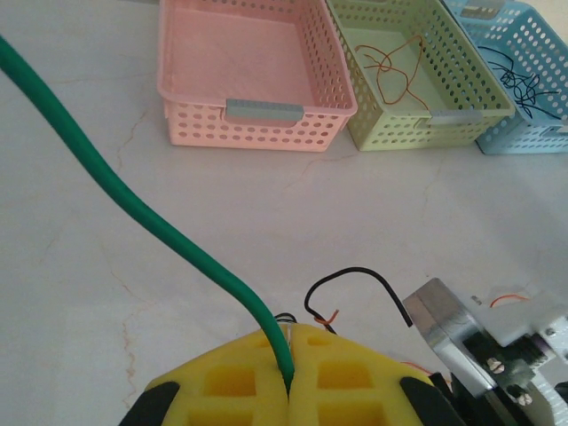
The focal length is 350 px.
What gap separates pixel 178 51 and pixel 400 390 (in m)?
0.509

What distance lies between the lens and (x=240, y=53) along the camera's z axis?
501 mm

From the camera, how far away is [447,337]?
132mm

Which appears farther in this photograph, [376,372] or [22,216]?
[22,216]

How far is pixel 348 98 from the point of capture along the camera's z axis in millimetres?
394

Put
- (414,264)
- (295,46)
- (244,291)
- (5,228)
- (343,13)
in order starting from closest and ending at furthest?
(244,291) → (5,228) → (414,264) → (295,46) → (343,13)

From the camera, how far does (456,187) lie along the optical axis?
47.5 centimetres

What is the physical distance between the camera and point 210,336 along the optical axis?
31.0 centimetres

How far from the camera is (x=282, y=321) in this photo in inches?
13.02

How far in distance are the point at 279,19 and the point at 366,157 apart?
28.0cm

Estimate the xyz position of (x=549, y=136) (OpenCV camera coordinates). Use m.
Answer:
(0.381, -0.110, 0.495)

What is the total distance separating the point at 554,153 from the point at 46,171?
0.718 metres

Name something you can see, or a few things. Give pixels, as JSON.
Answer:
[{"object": "green cable", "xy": [133, 200]}]

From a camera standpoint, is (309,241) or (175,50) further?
(175,50)

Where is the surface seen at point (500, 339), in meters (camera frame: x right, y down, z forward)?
(0.082, 0.048, 0.132)

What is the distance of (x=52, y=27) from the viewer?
44.6cm

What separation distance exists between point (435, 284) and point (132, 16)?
1.777 ft

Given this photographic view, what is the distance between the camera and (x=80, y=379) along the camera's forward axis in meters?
0.273
